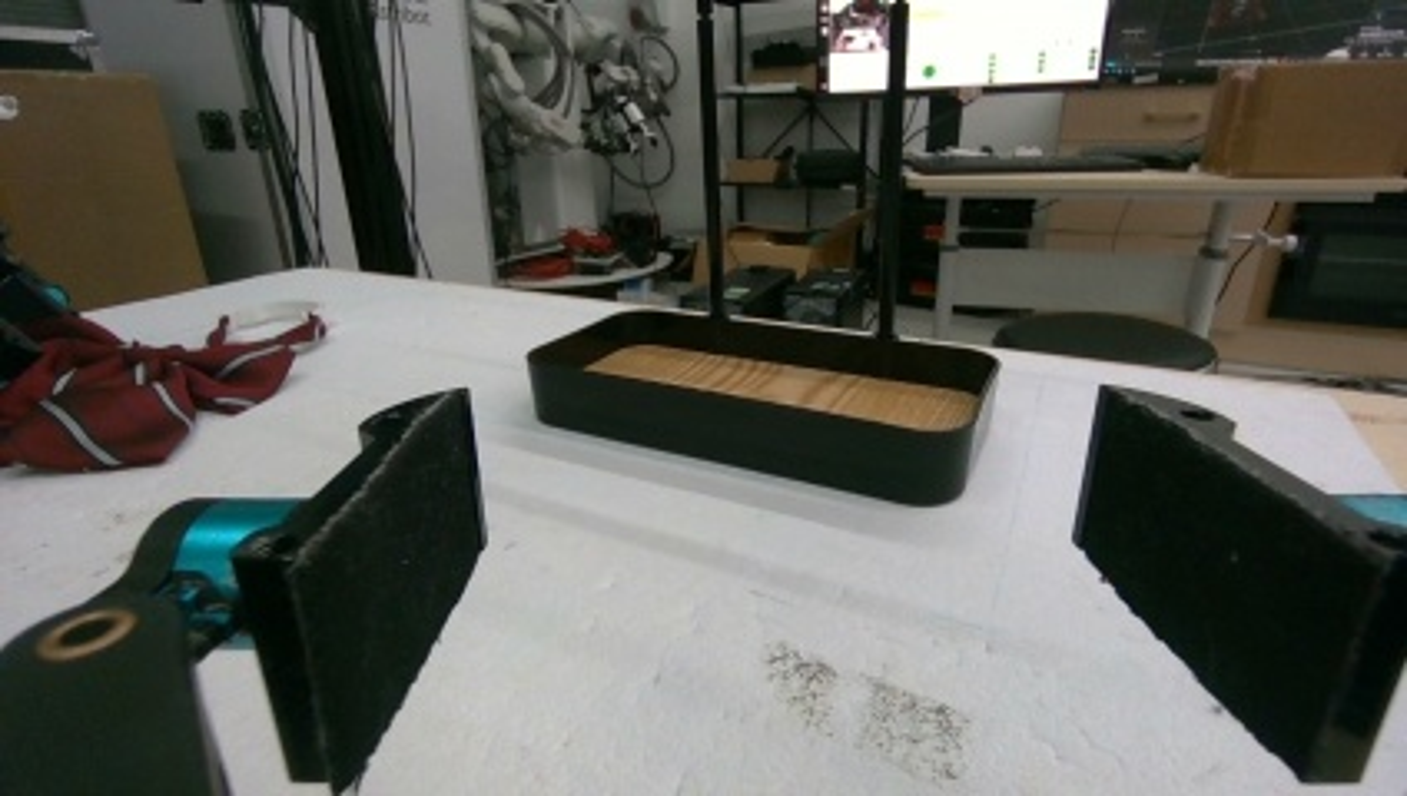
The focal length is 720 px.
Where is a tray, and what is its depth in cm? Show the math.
Pixel: (628, 383)
Opposite edges: (533, 372), (984, 432)
Apparent size = √((984 − 533)² + (432 − 372)²) = 455 px
Actual size ≈ 18.8 cm
Distance from the camera = focal length × actual size ÷ apparent size = 720 × 18.8 ÷ 455 = 29.7 cm
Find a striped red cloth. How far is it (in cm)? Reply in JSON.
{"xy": [101, 406], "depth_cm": 30.9}
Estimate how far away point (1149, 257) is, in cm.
168.7
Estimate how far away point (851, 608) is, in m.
0.21
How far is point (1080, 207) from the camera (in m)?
2.04
